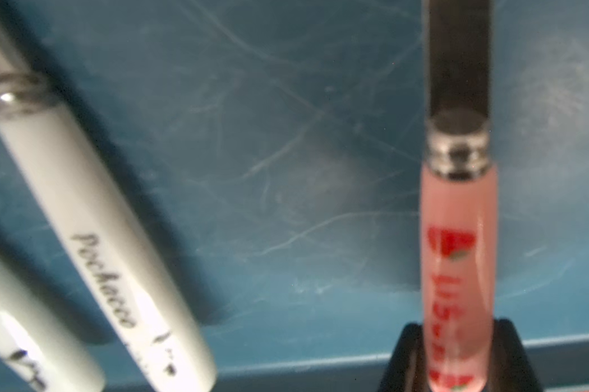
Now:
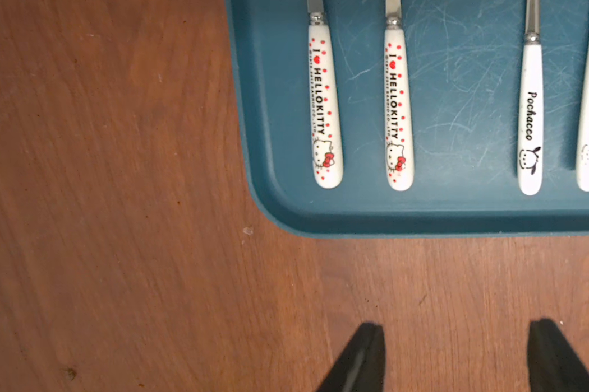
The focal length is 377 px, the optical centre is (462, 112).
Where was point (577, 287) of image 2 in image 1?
out of view
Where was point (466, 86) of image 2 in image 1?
out of view
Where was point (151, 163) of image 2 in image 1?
out of view
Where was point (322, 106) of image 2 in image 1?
out of view
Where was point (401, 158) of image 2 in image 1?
out of view
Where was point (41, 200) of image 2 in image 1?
out of view
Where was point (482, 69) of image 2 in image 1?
out of view
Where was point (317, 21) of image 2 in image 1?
out of view
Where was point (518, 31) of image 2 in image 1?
out of view
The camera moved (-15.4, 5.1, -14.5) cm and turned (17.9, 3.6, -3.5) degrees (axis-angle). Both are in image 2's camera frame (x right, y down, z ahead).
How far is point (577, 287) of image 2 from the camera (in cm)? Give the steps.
Same point in image 1: out of view, so can't triangulate
Depth ≈ 25.3 cm
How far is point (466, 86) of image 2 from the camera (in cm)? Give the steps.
Same point in image 1: out of view, so can't triangulate
Depth ≈ 20.8 cm
